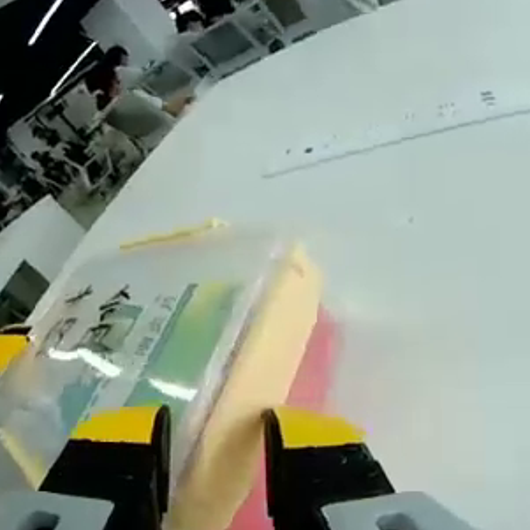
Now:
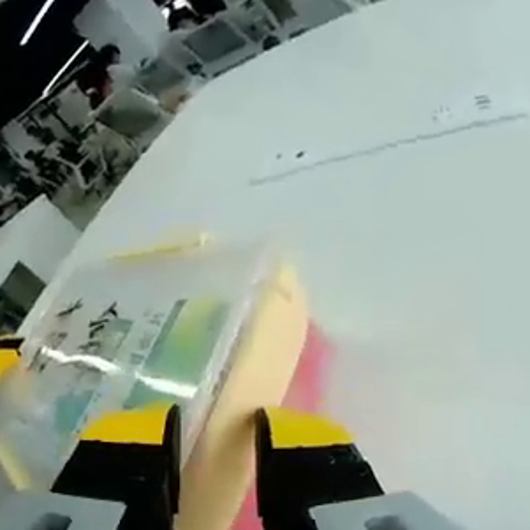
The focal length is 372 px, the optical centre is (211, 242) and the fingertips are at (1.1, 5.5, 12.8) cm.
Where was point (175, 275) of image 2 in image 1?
[187, 258]
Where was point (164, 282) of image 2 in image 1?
[176, 266]
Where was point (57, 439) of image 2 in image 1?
[62, 428]
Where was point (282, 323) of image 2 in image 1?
[293, 303]
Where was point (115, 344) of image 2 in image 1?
[124, 331]
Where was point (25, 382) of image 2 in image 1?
[31, 372]
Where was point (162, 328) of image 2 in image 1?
[173, 312]
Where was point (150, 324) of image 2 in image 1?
[161, 309]
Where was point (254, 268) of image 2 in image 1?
[270, 244]
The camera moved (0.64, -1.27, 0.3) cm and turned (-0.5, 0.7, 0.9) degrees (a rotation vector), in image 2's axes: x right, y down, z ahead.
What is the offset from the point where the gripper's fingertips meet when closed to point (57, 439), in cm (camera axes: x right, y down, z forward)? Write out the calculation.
Same point in image 1: (62, 428)
Lens distortion: too large to triangulate
Depth by eye ≈ 16.5 cm
Right of the camera ≈ -8.2 cm
Down from the camera ≈ 10.5 cm
From the fingertips = (right, down, depth) − fingertips = (-8.2, 10.5, 16.5) − (1.1, 5.5, 12.8) = (-9.3, 5.0, 3.7) cm
If I closed now, would that point be between the fingertips? no
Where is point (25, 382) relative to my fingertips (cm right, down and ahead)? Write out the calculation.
Same point in image 1: (31, 372)
Lens distortion: too large to triangulate
Depth by eye ≈ 23.1 cm
Right of the camera ≈ -13.5 cm
Down from the camera ≈ 10.2 cm
From the fingertips = (right, down, depth) − fingertips = (-13.5, 10.2, 23.1) − (1.1, 5.5, 12.8) = (-14.6, 4.7, 10.3) cm
If I closed now, would that point be between the fingertips? no
